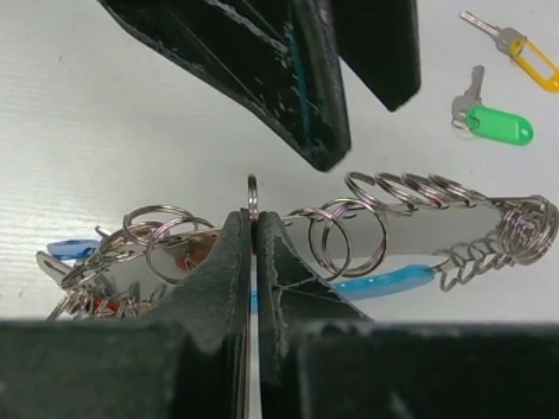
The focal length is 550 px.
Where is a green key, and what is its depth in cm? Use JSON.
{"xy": [488, 123], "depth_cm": 36.0}
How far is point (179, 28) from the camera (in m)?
0.152
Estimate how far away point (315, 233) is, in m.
0.152
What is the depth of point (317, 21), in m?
0.128
